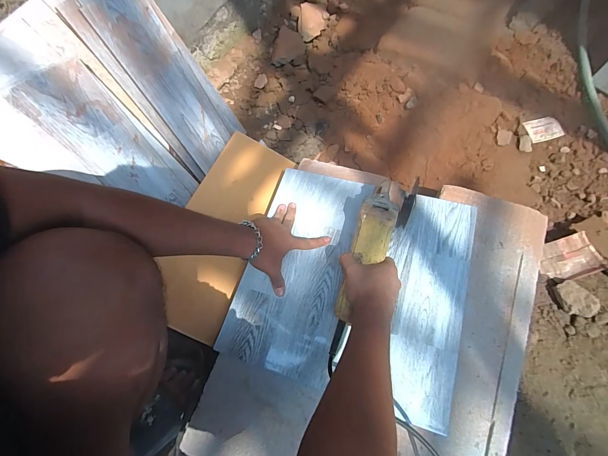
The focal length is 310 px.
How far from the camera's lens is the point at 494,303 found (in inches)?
21.24

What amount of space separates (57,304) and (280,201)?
45.0cm

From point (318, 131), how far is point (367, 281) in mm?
492

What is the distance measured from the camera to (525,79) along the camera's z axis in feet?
2.68

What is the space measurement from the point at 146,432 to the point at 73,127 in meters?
0.54

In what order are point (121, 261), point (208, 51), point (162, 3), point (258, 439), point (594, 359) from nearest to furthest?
point (121, 261)
point (258, 439)
point (594, 359)
point (162, 3)
point (208, 51)

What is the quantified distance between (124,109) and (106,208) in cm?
34.6

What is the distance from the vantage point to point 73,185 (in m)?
0.34

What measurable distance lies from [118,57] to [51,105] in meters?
0.14

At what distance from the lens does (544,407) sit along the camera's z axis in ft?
1.78

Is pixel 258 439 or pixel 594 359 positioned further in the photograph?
pixel 594 359

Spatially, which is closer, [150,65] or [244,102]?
[150,65]

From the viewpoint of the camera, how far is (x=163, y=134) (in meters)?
0.67

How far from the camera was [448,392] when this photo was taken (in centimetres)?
48.2

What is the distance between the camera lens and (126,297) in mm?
281

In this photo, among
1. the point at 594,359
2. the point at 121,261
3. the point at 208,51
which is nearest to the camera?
the point at 121,261

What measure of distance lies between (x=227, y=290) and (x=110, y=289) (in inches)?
14.94

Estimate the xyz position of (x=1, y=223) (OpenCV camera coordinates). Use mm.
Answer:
(-266, -4, 272)

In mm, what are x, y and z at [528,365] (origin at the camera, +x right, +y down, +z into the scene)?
(412, 253, 567)

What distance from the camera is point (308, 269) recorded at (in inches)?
23.28

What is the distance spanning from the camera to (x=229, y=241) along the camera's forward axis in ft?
1.50

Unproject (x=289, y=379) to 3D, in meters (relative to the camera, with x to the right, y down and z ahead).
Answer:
(-0.024, 0.255, 0.520)

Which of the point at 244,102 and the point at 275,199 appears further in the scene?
the point at 244,102
